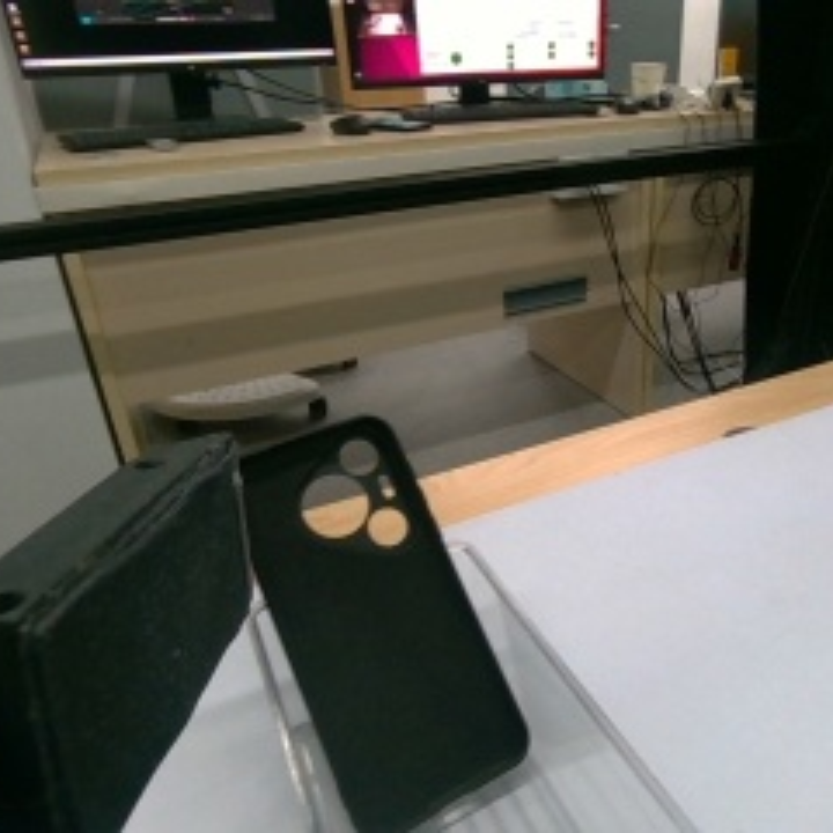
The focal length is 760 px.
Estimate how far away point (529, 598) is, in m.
0.422
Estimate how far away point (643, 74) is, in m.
2.002
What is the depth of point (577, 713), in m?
0.269
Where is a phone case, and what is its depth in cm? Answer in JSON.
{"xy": [380, 654], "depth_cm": 31.6}
